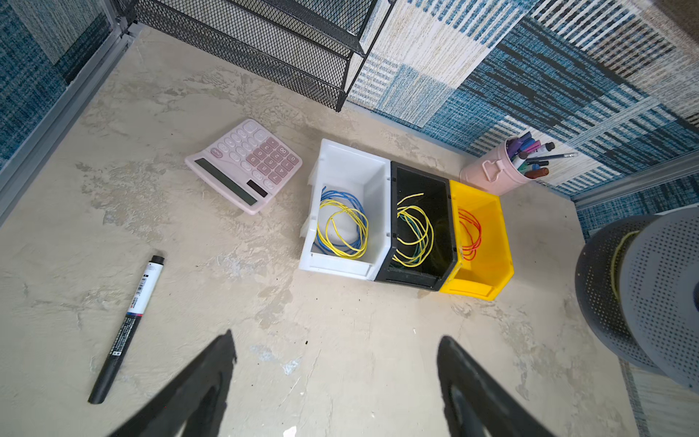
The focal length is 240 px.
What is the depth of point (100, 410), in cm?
25.8
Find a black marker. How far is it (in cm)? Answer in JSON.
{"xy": [113, 363], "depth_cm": 26.4}
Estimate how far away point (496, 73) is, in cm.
47.2
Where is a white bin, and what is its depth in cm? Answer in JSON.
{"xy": [350, 170], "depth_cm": 41.8}
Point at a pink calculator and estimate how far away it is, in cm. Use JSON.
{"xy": [248, 164], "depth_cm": 38.2}
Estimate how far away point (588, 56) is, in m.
0.425
